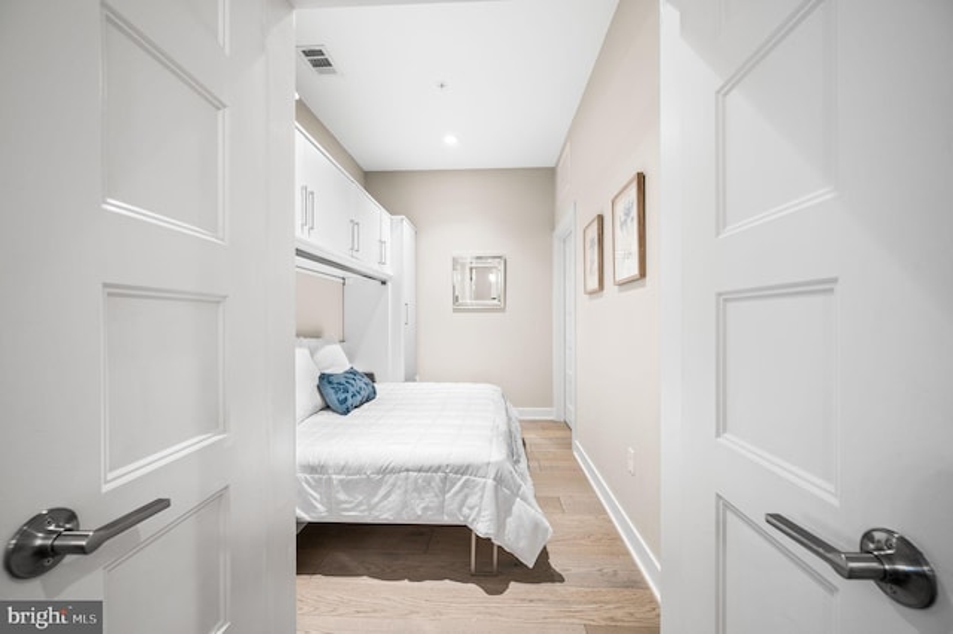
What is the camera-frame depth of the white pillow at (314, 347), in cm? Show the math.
Edge pixels: (295, 341), (338, 342)
True size across the view ~ 33.1 cm
Size in pixels = sqrt((338 - 295)**2 + (342 - 341)**2) = 43 px
Focal length ~ 400 px
Depth = focal length * true size / size in pixels = 400 * 33.1 / 43 = 307.9 cm
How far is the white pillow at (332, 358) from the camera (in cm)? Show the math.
Edge pixels: (313, 358), (348, 358)
True size across the view ~ 27.0 cm
Size in pixels = 348 - 313 = 35 px
Depth = focal length * true size / size in pixels = 400 * 27.0 / 35 = 308.6 cm
